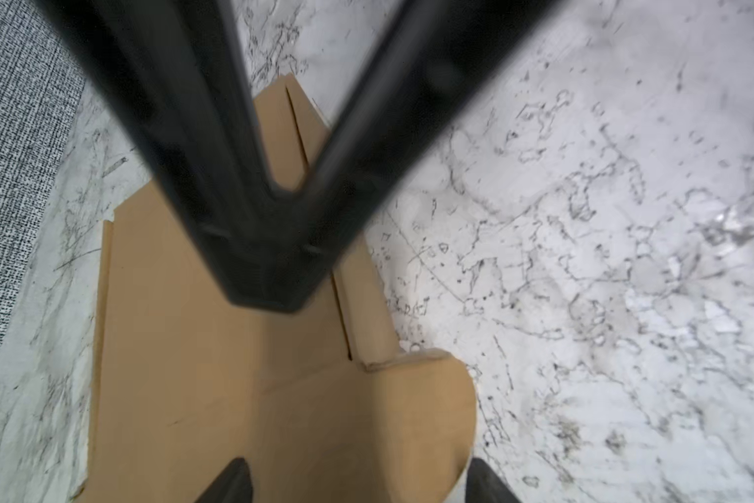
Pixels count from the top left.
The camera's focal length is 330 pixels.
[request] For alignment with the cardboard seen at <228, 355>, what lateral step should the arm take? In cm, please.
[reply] 4.8 cm to the left
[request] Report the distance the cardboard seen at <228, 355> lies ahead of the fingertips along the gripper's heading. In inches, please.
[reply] roughly 1.7 in
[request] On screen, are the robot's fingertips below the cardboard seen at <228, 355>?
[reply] yes
